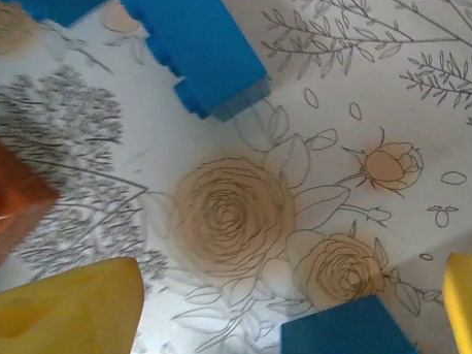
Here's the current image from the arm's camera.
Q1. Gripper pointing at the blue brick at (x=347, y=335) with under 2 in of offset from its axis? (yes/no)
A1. Yes

